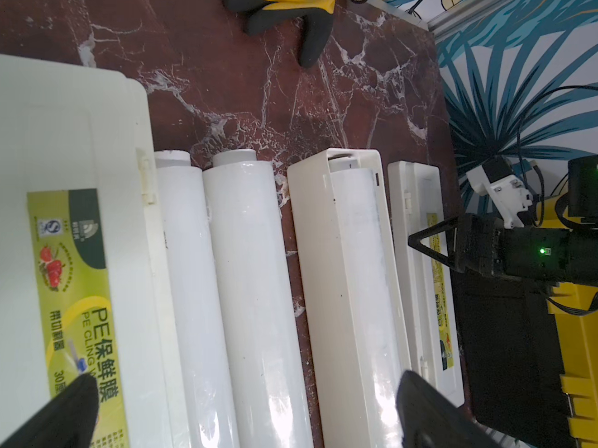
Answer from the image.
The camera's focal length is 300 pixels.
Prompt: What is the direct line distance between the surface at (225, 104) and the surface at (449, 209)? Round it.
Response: 0.49 m.

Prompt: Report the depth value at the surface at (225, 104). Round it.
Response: 0.30 m.

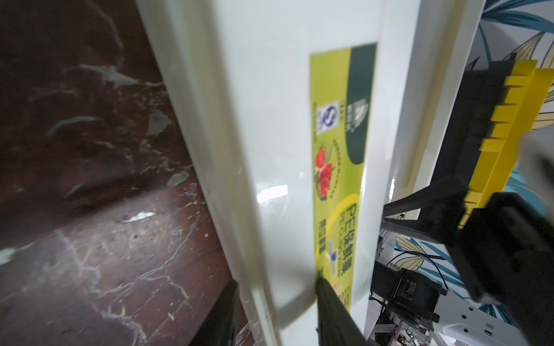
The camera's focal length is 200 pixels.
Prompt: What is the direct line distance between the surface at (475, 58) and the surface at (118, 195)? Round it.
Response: 0.72 m.

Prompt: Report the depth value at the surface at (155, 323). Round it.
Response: 0.14 m.

